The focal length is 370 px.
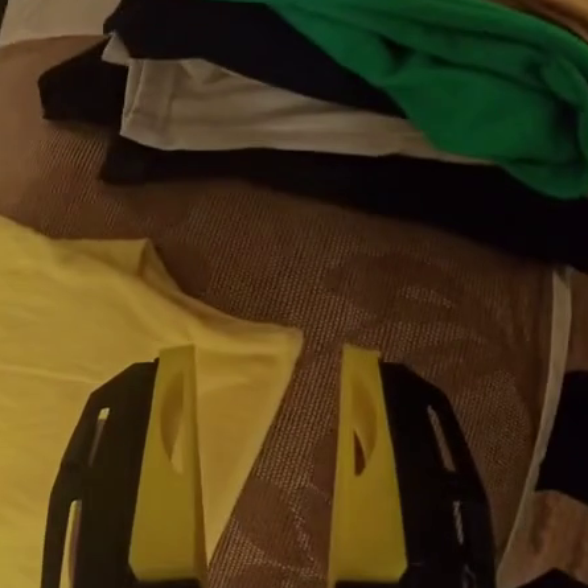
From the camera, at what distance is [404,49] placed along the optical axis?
0.534 feet

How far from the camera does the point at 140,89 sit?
19.2 centimetres

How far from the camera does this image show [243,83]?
20.1 cm

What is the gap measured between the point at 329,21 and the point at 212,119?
0.291ft

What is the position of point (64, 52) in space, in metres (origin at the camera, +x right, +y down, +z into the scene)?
(-0.200, -0.227, 0.261)

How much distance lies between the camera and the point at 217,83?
0.201 meters

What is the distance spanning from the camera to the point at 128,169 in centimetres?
23.0

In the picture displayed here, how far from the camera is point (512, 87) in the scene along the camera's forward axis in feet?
0.475

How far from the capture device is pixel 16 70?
0.260 meters

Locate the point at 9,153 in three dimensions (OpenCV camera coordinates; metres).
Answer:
(-0.227, -0.124, 0.242)

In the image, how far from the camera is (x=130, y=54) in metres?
0.175

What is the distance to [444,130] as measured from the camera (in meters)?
0.166

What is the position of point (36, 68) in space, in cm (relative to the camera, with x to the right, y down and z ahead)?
(-22.7, -21.6, 25.8)
